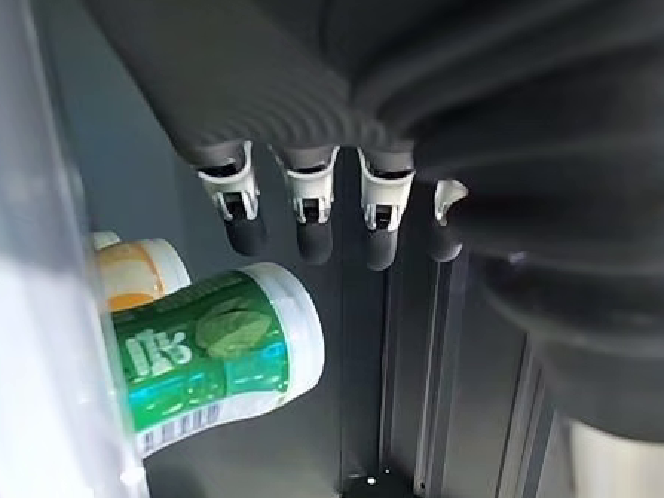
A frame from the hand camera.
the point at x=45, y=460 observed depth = 0.09 m
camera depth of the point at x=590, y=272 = 0.06 m
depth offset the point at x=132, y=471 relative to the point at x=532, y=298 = 0.05 m
